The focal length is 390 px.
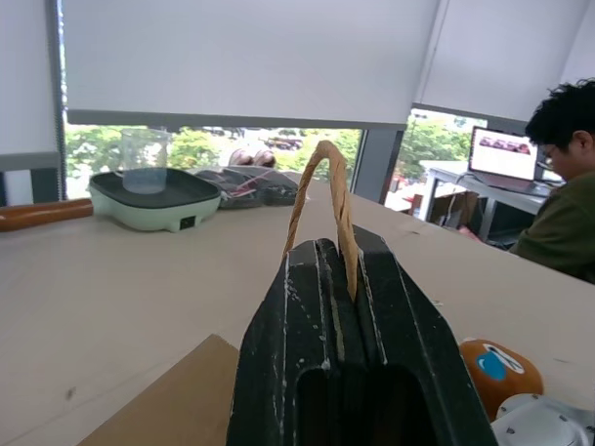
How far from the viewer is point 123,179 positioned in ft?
2.021

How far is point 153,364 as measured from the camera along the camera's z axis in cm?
32.8

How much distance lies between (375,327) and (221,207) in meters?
0.646

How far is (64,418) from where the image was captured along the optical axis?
0.270 meters

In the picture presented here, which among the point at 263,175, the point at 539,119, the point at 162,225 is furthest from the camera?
the point at 539,119

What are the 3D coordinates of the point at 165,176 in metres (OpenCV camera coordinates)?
(-0.217, -0.077, 0.634)

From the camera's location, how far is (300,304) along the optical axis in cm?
6.3

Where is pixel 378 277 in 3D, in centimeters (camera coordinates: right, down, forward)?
(1.4, 1.0, 6.9)

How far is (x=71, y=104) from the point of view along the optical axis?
71.3cm

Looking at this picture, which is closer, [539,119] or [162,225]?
[162,225]

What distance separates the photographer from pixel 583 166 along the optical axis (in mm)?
938

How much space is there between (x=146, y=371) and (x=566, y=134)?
42.17 inches

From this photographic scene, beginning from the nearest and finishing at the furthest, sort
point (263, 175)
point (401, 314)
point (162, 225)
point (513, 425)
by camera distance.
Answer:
point (401, 314) → point (513, 425) → point (162, 225) → point (263, 175)

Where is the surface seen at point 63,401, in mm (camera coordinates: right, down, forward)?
(-173, 132, 280)

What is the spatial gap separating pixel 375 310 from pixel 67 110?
81.3 cm

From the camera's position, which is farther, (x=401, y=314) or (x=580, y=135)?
(x=580, y=135)

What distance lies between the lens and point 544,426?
0.237 m

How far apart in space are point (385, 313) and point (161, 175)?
24.39 inches

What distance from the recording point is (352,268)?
71 mm

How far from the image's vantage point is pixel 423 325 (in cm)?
6.2

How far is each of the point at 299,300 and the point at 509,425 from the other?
0.246 metres

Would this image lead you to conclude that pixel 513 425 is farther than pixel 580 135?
No
